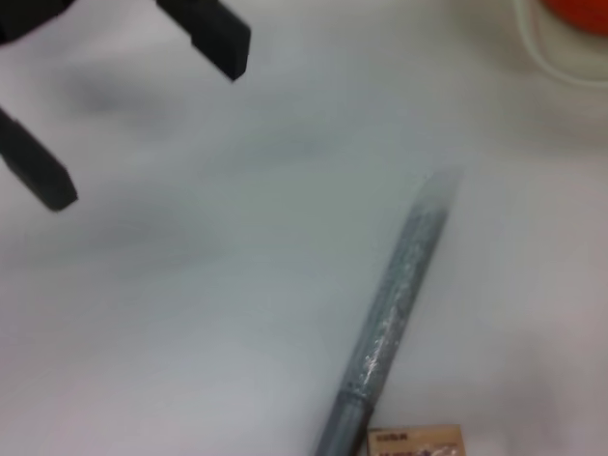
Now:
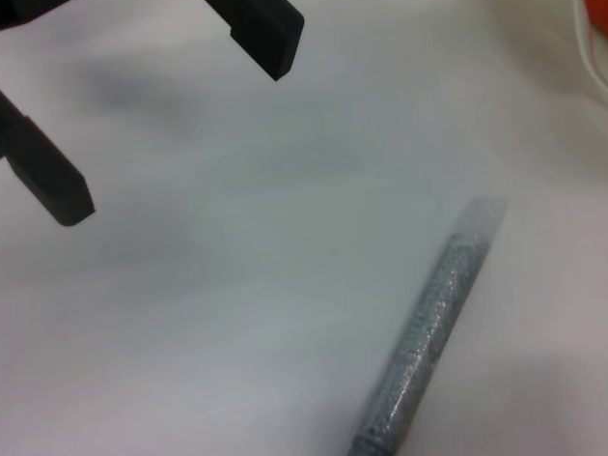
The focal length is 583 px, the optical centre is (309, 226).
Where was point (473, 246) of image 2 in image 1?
[432, 214]
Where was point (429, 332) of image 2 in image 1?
[397, 292]
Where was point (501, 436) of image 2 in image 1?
[468, 380]
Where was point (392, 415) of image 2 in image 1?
[369, 370]
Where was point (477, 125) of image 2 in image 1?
[432, 105]
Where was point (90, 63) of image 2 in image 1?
[74, 76]
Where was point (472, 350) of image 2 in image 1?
[438, 307]
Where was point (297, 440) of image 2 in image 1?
[286, 398]
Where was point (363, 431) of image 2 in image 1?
[343, 386]
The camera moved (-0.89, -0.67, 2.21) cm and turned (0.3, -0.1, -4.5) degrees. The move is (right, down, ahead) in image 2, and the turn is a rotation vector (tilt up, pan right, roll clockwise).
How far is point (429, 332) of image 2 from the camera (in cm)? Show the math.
Match in image 1: (397, 292)
Lens distortion: small
Without the rotation = (397, 292) rotated by (-0.3, 0.1, 4.5) degrees = (393, 302)
Shift in x = 393 − 429 = -36 px
Pixels from centre = 393 − 309 = 84 px
Depth = (focal length × move right − pixels from centre × move ahead) / shift = (583 × (-0.89) − 84 × 2.21) / (-36) = (-518.87 − 185.64) / (-36) = -704.51 / (-36) = 19.6 cm
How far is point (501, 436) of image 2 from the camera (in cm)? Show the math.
Match in image 1: (468, 380)
Lens distortion: small
Without the rotation = (468, 380) rotated by (-0.3, 0.1, 4.5) degrees = (457, 395)
Shift in x = 457 − 501 = -44 px
Pixels from centre = 457 − 309 = 148 px
Depth = (focal length × move right − pixels from centre × move ahead) / shift = (583 × (-0.89) − 148 × 2.21) / (-44) = (-518.87 − 327.08) / (-44) = -845.95 / (-44) = 19.2 cm
